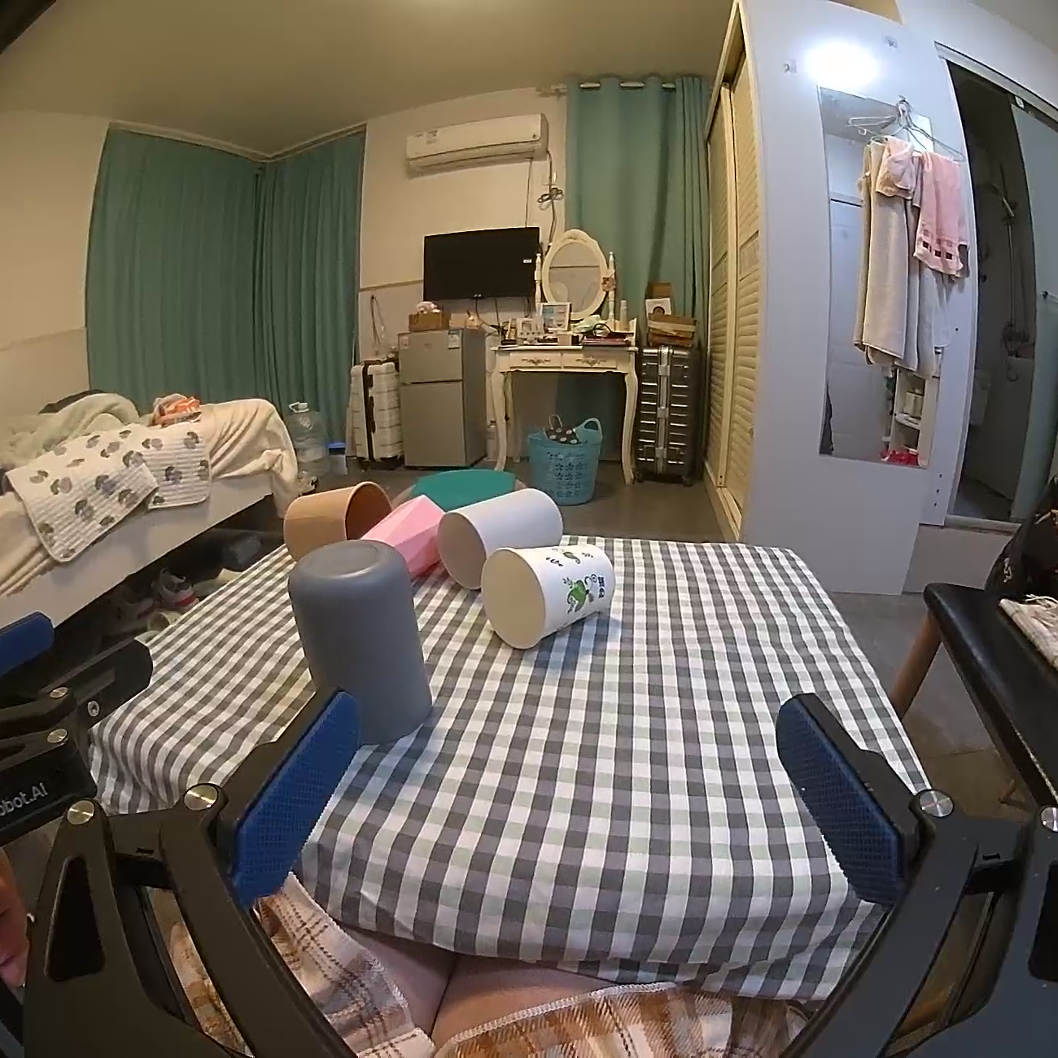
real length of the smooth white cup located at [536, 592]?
Approximately 9.8 centimeters.
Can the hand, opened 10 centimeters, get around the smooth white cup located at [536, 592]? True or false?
True.
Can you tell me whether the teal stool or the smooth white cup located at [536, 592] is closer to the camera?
The smooth white cup.
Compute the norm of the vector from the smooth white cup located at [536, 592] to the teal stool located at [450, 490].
Approximately 58.8 centimeters.
